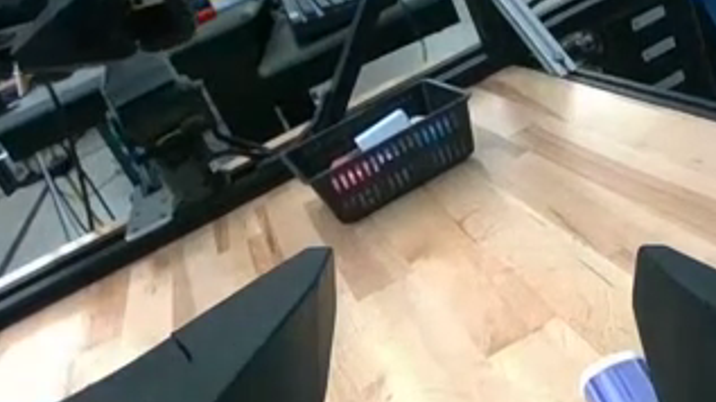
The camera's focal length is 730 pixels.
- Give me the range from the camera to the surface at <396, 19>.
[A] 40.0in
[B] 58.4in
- [A]
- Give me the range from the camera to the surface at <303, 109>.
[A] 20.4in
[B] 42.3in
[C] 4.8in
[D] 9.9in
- [B]
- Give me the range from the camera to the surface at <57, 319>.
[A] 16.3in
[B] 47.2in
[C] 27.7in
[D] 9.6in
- [C]
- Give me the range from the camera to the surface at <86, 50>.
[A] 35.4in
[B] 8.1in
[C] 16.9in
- [C]
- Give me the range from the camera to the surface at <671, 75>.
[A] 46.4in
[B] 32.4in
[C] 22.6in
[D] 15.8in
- [B]
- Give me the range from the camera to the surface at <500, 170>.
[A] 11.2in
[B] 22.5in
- [B]
